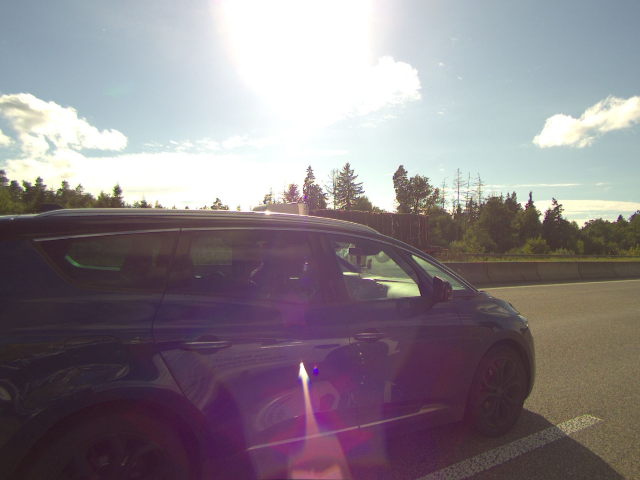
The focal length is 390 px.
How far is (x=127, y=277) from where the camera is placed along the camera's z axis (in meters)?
1.87

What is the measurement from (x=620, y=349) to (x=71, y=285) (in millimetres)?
6988

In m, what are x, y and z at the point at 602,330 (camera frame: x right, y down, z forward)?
(4.90, 1.52, 7.07)

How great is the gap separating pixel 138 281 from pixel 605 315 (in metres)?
9.81

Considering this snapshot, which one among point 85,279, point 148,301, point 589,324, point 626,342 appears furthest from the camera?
point 589,324

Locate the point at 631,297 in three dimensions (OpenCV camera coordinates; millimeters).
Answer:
(8929, 1591, 11705)

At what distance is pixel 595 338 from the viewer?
6.55 meters

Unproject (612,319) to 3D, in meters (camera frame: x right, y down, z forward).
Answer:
(5.86, 1.54, 8.18)

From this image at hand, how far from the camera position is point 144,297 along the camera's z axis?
1.75 metres

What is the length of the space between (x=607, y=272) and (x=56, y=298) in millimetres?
25660

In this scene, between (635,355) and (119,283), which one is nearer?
(119,283)

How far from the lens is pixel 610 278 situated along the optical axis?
18565mm

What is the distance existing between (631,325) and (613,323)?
270mm

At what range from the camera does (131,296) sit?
1775mm

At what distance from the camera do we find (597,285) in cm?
1516

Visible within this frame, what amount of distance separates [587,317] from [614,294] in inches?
202

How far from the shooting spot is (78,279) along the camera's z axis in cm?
256

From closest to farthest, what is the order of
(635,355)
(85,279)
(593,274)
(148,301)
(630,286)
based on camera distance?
(148,301)
(85,279)
(635,355)
(630,286)
(593,274)

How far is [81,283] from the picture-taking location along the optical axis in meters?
2.54

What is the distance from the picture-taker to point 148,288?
182 cm

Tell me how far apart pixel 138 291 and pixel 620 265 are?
27.2 metres

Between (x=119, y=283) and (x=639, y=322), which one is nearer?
(x=119, y=283)

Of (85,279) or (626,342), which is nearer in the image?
(85,279)
